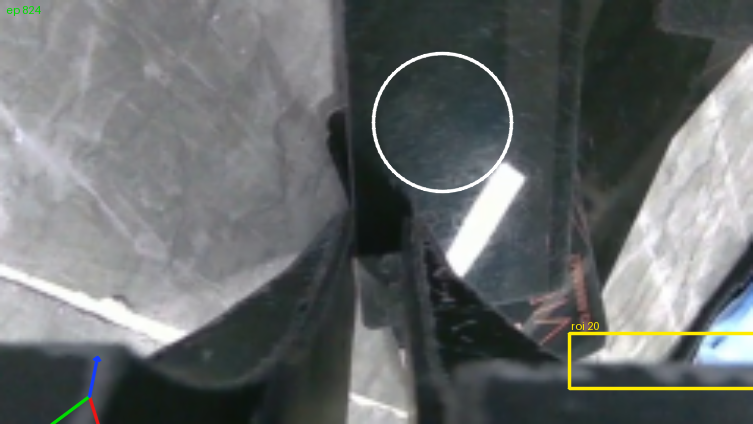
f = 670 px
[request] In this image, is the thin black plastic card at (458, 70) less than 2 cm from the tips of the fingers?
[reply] No
